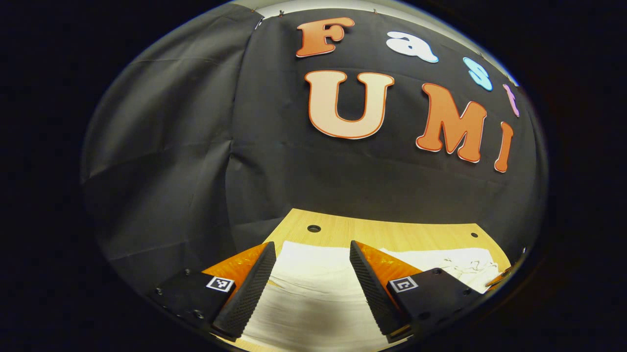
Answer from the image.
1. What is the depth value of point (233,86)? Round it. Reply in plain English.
50 cm, roughly.
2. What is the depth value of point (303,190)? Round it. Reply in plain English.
70 cm, roughly.
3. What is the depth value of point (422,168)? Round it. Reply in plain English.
53 cm, roughly.
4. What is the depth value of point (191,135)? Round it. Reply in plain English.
42 cm, roughly.
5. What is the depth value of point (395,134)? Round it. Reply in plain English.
51 cm, roughly.
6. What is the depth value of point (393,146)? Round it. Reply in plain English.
53 cm, roughly.
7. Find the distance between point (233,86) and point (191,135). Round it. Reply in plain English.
Straight line: 31 cm.
